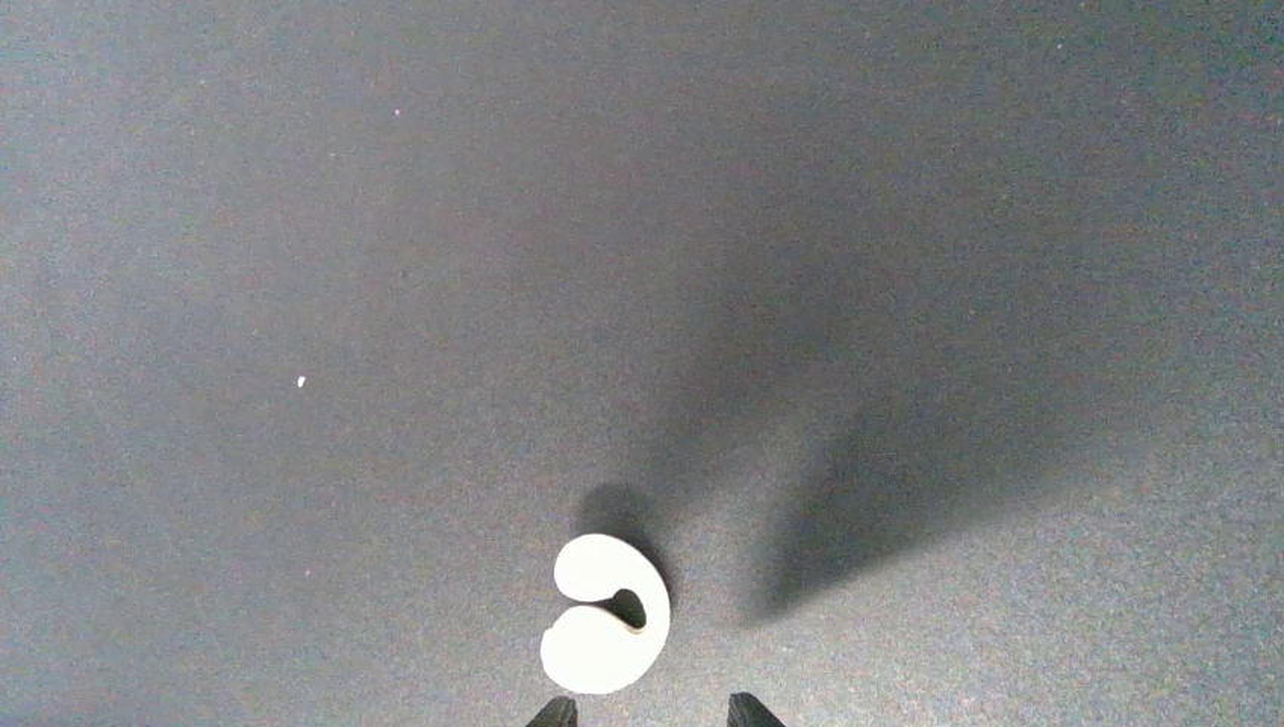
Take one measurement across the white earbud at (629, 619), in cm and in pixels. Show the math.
Actual size ≈ 2.1 cm
Edges: (567, 609), (670, 627)
Size in pixels = √((670 − 567)² + (627 − 609)²) = 105 px
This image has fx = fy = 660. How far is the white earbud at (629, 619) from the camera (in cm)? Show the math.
Distance from the camera = focal length × actual size / size in pixels = 660 × 2.1 / 105 = 13.2 cm
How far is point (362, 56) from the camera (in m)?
0.143
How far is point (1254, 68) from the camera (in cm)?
9.0
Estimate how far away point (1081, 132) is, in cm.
9.8
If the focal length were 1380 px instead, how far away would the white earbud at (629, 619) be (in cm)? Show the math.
Distance from the camera = focal length × actual size / size in pixels = 1380 × 2.1 / 105 = 27.6 cm
